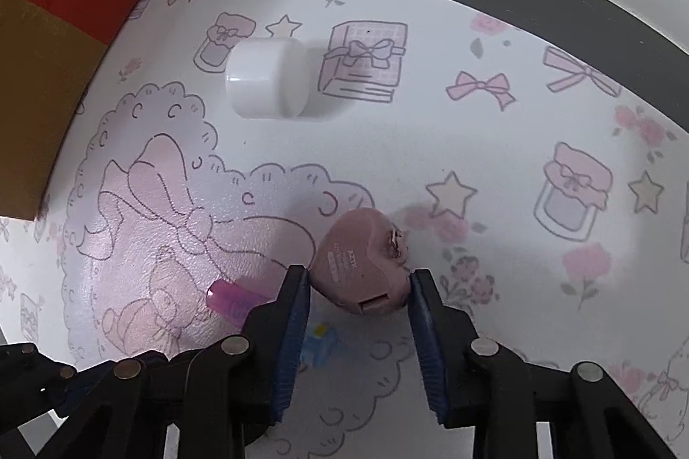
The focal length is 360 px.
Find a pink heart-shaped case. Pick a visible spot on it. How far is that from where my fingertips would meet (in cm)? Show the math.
Where the fingertips would meet: pixel (354, 286), depth: about 12.9 cm
Pink heart-shaped case: pixel (363, 270), depth: about 11.1 cm
Ahead = object depth - fingertip depth = 11.1 - 12.9 = -1.8 cm
Right of the fingertips: about 0.3 cm
Down from the fingertips: about -1.1 cm
Distance = sqrt(ahead^2 + right^2 + down^2) = sqrt((-1.8)^2 + 0.3^2 + (-1.1)^2) = 2.1 cm
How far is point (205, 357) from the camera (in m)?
0.07
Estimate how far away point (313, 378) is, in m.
0.14
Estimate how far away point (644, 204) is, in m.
0.12
